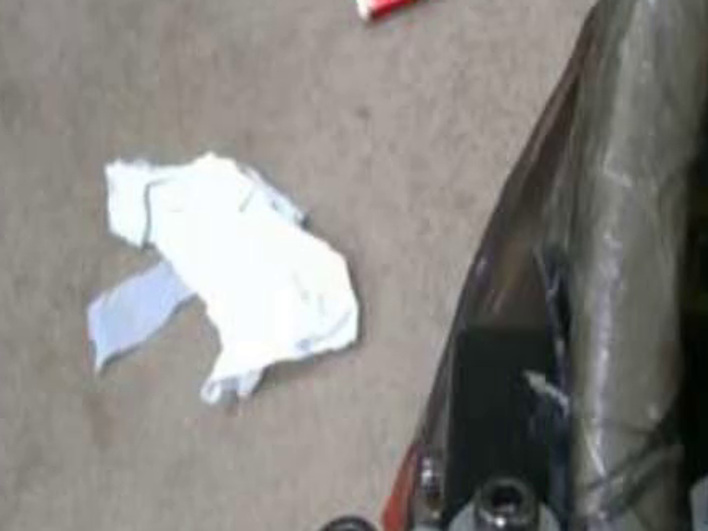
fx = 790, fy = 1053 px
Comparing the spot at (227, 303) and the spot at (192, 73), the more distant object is the spot at (192, 73).
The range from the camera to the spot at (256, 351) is 21.2 inches.
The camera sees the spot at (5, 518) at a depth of 21.8 inches.
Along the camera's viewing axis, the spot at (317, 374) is 20.8 inches out.
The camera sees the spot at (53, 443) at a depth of 22.2 inches.
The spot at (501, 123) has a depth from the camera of 22.2 inches.
